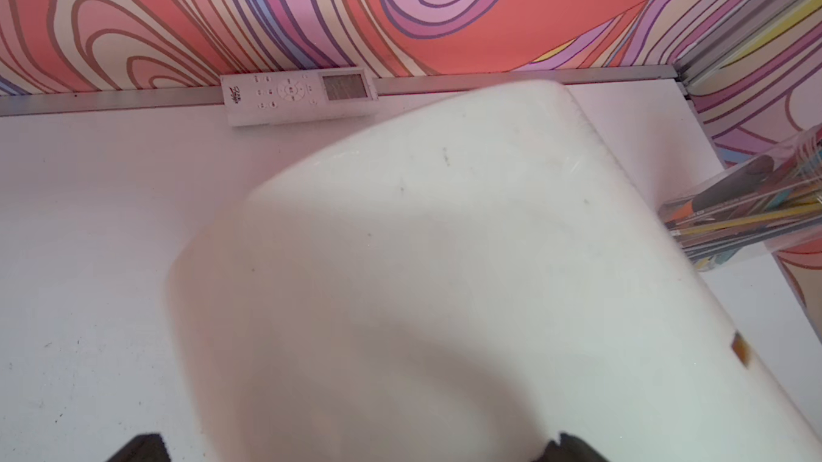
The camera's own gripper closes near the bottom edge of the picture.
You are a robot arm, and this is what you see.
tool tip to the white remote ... 356 millimetres.
